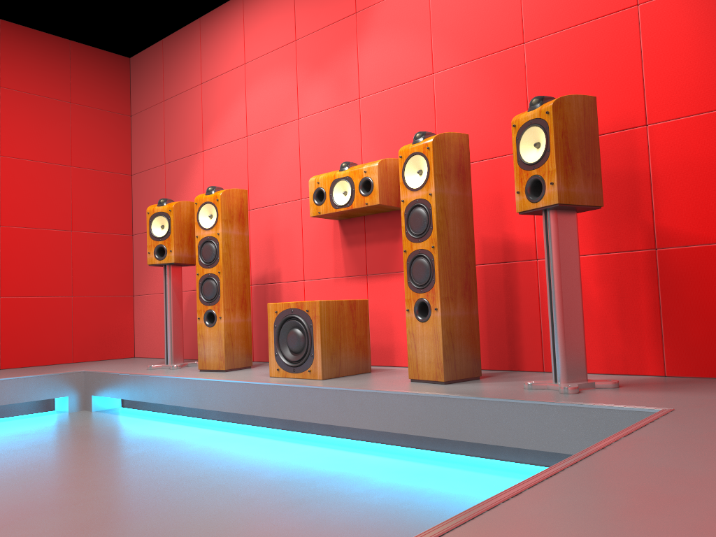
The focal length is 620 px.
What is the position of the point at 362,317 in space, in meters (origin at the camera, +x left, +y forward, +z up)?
(-0.02, 3.03, -0.24)

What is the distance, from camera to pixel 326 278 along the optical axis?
3.64 m

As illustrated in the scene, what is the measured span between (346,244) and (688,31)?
193cm

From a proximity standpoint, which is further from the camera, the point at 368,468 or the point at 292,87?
the point at 292,87

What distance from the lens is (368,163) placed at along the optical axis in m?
3.18

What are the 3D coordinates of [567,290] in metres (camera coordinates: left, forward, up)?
(-0.74, 2.20, -0.08)

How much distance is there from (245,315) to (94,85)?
2.65m

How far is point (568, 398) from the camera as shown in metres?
1.98

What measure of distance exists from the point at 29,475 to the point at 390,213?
204cm

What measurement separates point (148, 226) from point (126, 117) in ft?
5.71

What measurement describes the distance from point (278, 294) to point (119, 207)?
194 cm

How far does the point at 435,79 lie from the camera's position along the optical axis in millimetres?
3168

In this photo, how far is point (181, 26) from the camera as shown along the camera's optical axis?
4.72 meters

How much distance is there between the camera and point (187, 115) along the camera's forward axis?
4.63 m

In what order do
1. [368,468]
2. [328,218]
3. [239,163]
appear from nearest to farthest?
[368,468], [328,218], [239,163]

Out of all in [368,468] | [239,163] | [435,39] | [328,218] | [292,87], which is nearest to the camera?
[368,468]

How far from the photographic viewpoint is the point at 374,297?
3.40 m

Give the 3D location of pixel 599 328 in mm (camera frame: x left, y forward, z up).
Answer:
(-1010, 2592, -250)

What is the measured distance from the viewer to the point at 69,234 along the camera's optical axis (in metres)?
4.71

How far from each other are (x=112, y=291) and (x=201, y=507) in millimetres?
3499

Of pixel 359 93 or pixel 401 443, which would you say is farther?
pixel 359 93

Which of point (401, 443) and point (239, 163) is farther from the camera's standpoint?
point (239, 163)

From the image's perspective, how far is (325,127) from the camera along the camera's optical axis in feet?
12.1
